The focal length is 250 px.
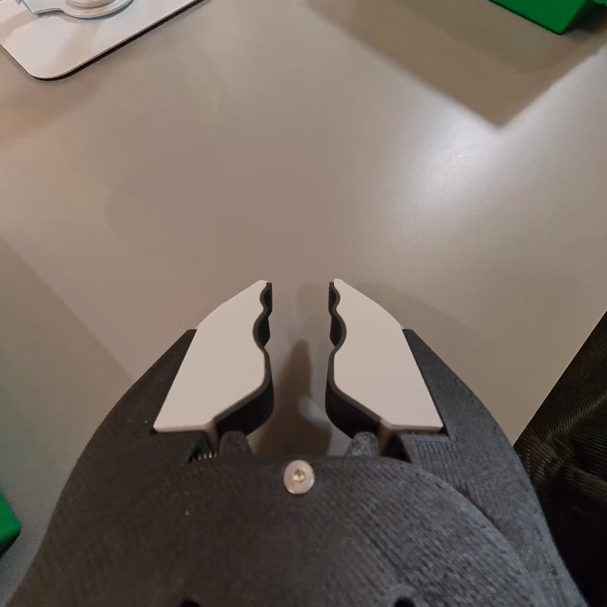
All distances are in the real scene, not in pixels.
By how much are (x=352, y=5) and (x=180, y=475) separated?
416 mm

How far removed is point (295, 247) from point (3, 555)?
0.762ft

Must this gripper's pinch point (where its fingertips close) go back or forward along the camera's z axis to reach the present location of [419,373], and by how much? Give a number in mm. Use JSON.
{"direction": "back", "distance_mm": 68}

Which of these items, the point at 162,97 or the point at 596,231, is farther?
the point at 162,97

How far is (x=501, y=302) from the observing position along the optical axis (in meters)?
0.16

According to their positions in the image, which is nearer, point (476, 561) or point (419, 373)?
point (476, 561)

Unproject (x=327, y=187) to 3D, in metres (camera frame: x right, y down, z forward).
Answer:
(0.018, -0.090, 0.197)

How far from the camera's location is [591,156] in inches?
7.71

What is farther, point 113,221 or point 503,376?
point 113,221

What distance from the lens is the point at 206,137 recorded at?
21.8 centimetres

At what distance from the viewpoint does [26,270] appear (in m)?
0.18

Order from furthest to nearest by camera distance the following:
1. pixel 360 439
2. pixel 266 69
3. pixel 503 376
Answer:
pixel 266 69 > pixel 503 376 > pixel 360 439

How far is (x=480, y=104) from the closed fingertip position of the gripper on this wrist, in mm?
232

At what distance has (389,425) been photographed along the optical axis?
63 millimetres

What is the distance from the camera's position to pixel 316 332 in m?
0.16

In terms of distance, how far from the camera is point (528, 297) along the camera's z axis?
0.538 ft

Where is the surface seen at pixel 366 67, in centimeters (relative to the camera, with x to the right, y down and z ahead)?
(5.8, -22.0, 23.7)

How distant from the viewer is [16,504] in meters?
0.14

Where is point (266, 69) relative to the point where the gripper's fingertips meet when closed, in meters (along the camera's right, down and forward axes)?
(-0.033, -0.213, 0.097)

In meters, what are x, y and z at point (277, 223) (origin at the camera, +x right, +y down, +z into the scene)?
(-0.020, -0.059, 0.189)

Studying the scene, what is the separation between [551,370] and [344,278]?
13.3 centimetres

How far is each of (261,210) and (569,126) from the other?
0.26 metres

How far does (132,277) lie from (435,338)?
207 millimetres

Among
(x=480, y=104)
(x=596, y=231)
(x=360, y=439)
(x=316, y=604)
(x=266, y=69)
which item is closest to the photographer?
(x=316, y=604)

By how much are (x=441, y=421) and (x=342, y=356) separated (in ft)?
0.10

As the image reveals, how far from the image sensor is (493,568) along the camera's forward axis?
0.130 feet

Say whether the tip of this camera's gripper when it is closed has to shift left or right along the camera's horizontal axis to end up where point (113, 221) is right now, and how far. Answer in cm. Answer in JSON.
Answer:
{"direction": "left", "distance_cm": 14.4}
